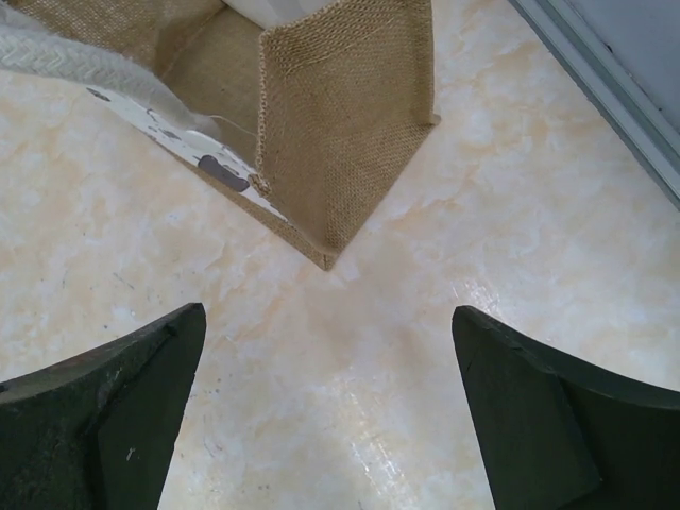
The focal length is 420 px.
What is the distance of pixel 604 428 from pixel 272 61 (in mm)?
166

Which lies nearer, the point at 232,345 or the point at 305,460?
the point at 305,460

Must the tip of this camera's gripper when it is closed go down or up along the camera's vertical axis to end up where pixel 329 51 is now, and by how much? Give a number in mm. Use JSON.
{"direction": "up", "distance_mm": 110}

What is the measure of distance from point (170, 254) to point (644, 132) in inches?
14.01

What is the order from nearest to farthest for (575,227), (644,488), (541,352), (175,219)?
1. (644,488)
2. (541,352)
3. (575,227)
4. (175,219)

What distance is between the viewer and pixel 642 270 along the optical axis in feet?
0.887

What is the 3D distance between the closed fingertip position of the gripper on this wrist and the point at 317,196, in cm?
11.0

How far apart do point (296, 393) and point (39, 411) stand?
9.58 inches

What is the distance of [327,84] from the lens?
0.634 ft

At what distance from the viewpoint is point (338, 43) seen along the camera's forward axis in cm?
18.0

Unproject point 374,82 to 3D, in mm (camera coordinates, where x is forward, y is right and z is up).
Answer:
(214, 18, 91)

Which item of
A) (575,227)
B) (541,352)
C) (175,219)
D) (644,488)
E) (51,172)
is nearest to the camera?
(644,488)

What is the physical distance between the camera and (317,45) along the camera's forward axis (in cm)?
17.6

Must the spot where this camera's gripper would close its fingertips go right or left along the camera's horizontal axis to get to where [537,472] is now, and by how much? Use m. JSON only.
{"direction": "right", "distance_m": 0.047}

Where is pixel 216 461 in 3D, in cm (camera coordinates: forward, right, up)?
(30.1, -9.0, -14.8)

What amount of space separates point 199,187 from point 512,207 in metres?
0.240

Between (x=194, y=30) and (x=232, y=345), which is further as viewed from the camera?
(x=194, y=30)

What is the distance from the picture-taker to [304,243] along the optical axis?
0.311 m

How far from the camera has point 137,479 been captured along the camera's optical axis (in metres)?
0.100

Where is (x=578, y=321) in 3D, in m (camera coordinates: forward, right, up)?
(0.273, 0.157, -0.042)

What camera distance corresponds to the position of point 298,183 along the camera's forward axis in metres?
0.205

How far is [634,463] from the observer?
0.061 m

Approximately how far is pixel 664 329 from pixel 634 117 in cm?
14.3

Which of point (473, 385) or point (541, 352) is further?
point (473, 385)

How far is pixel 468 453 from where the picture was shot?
27.3 centimetres

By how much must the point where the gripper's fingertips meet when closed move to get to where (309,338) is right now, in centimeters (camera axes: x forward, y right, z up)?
(15.4, -1.8, -3.8)

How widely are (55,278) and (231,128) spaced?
19.5cm
